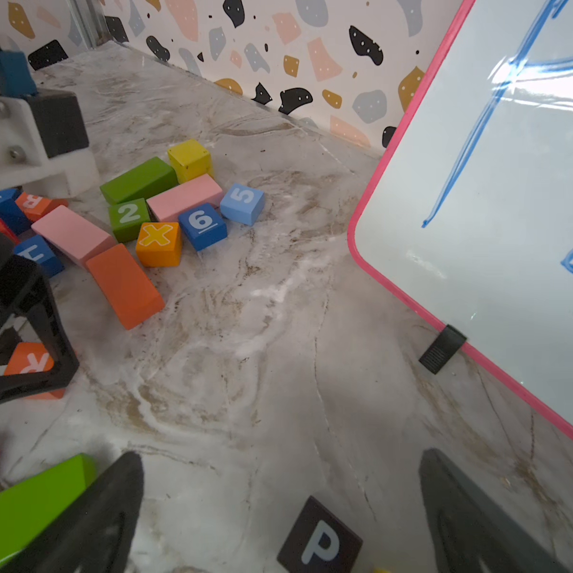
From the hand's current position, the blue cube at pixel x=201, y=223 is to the left.
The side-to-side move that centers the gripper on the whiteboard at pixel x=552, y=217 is 0.14 m to the right.
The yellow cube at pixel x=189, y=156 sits 0.26 m from the gripper's fingertips.
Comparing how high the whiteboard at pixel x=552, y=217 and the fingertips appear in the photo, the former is higher.
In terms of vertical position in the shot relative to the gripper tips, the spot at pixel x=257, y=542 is further down.
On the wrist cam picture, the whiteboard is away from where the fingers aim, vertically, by 0.04 m up.
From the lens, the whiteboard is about 0.16 m away.
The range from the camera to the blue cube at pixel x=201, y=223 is 0.26 m.
